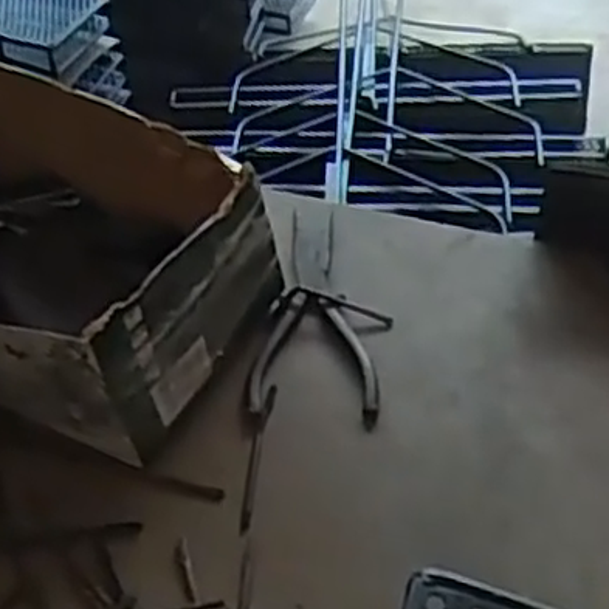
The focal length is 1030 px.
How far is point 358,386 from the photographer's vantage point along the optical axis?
63.6cm

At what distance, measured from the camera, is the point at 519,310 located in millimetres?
684

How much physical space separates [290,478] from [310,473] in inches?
0.46

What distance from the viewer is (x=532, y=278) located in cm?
70.1

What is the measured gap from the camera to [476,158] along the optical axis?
147.1 cm

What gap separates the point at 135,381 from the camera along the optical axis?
57.5cm

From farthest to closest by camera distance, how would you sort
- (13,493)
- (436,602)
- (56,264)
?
(56,264) > (13,493) > (436,602)

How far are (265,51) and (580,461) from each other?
1326mm

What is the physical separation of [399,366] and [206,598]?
0.187m

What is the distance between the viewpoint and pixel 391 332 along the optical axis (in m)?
0.668

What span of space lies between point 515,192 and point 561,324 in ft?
2.487

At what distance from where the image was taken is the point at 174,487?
598mm

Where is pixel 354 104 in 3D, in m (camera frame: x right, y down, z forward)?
(0.077, -0.310, 1.585)

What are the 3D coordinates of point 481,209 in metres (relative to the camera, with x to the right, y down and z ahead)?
(0.237, -0.127, 1.387)

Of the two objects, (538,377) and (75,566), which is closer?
(75,566)

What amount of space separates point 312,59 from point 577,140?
0.474m

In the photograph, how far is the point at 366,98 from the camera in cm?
160.0

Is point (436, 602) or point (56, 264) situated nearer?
point (436, 602)

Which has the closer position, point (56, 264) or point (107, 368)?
point (107, 368)

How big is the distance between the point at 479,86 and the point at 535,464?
3.724ft

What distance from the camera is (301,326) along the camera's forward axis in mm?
675

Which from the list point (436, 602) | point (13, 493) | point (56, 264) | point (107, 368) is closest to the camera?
point (436, 602)

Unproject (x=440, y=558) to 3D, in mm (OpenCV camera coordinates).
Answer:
(71, 131, 550)
